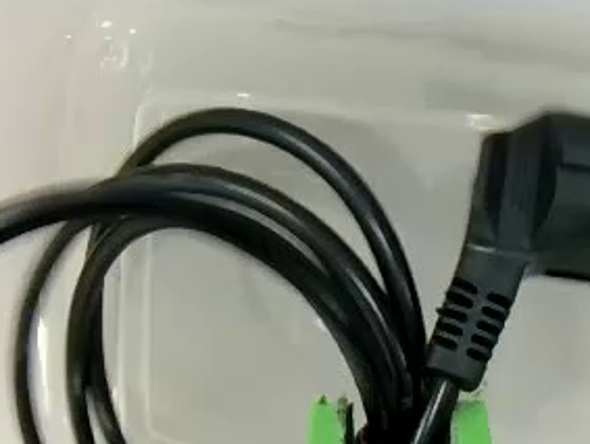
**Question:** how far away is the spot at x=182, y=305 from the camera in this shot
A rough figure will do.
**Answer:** around 23 centimetres

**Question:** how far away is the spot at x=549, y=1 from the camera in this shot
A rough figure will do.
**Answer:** around 16 centimetres

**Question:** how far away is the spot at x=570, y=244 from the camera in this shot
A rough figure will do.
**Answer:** around 16 centimetres

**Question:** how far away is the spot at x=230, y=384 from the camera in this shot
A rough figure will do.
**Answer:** around 23 centimetres

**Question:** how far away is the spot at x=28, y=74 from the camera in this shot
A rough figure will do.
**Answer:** around 20 centimetres

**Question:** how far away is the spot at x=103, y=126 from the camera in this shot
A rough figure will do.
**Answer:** around 22 centimetres

